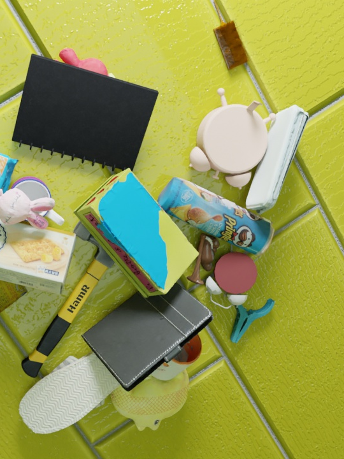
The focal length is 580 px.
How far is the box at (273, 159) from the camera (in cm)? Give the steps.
Edge pixels: (296, 105), (257, 212)
Actual size ≈ 21.9 cm
Apparent size = √((296 − 257)² + (212 − 105)²) = 114 px
Distance from the camera = focal length × actual size ÷ apparent size = 580 × 21.9 ÷ 114 = 111.4 cm
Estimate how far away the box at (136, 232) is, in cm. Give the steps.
Edge pixels: (98, 187), (177, 282)
Actual size ≈ 23.0 cm
Apparent size = √((177 − 98)² + (282 − 187)²) = 124 px
Distance from the camera = focal length × actual size ÷ apparent size = 580 × 23.0 ÷ 124 = 107.6 cm
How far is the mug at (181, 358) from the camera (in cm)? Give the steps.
Edge pixels: (156, 379), (201, 340)
Actual size ≈ 11.5 cm
Apparent size = √((201 − 156)² + (379 − 340)²) = 60 px
Distance from the camera = focal length × actual size ÷ apparent size = 580 × 11.5 ÷ 60 = 111.2 cm
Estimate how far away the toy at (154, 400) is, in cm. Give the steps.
Edge pixels: (112, 404), (188, 378)
Actual size ≈ 16.3 cm
Apparent size = √((188 − 112)² + (404 − 378)²) = 80 px
Distance from the camera = focal length × actual size ÷ apparent size = 580 × 16.3 ÷ 80 = 118.2 cm
